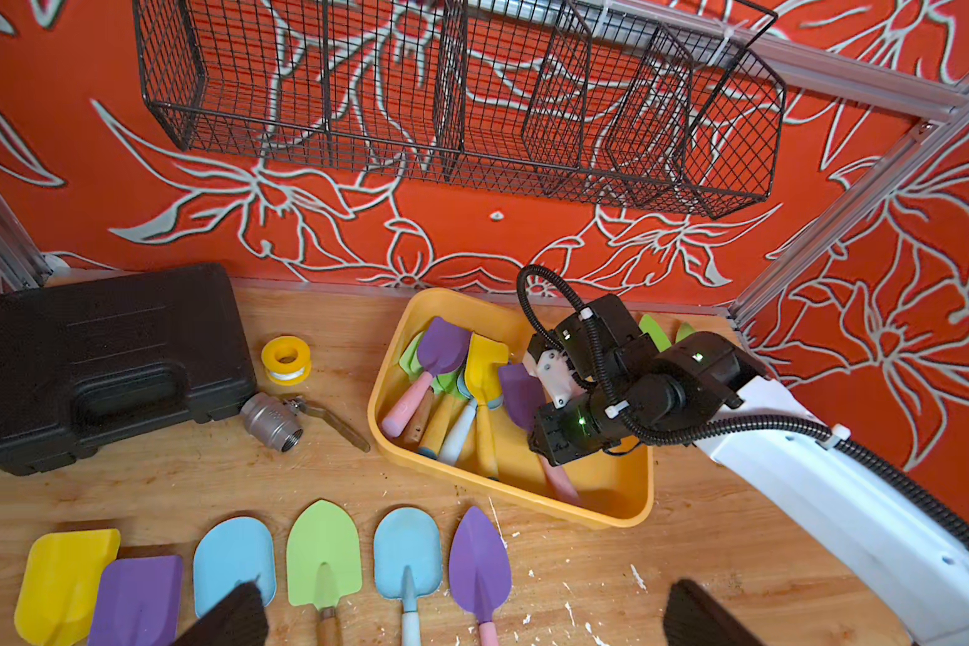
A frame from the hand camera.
1. Figure out the distance from the fingertips to the metal valve at 274,420. (in cm)
about 43.2 cm
